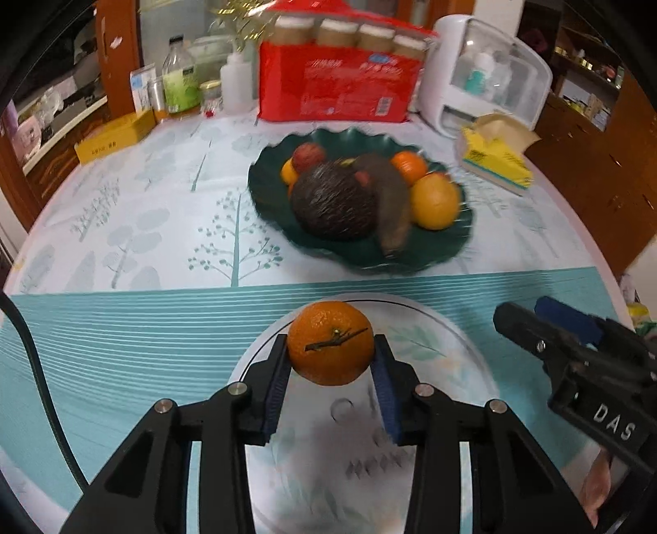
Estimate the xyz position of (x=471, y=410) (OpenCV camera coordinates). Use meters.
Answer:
(0.048, 0.044, 0.066)

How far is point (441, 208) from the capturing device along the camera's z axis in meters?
0.20

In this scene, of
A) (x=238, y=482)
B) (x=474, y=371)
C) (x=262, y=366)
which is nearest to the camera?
(x=238, y=482)

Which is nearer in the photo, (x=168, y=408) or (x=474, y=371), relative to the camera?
(x=168, y=408)

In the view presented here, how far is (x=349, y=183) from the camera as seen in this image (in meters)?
0.18

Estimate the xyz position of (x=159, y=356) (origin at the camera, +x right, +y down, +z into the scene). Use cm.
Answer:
(-12.2, 5.7, 14.8)

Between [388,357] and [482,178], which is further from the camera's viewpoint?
[482,178]

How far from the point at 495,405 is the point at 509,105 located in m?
0.57

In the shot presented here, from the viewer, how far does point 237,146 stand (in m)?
0.31

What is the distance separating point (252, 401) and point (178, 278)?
15.7 centimetres

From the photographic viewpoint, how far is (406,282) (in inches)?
8.04

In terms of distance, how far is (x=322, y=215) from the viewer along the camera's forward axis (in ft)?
0.59

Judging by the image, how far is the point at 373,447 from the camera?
0.13 metres

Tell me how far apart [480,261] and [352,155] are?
8.06 inches

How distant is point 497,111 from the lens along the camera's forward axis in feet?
1.06

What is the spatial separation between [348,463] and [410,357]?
0.09 meters

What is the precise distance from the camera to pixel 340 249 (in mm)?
196

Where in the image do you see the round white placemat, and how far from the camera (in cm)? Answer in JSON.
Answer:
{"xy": [452, 341], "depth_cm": 17.7}
